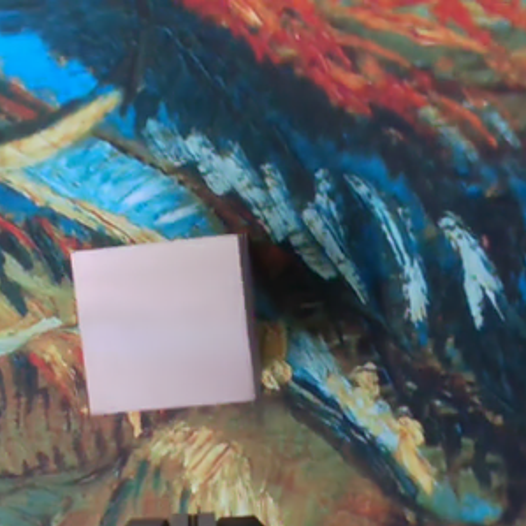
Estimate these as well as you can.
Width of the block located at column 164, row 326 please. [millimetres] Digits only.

61

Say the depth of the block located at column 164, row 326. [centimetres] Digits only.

27.5

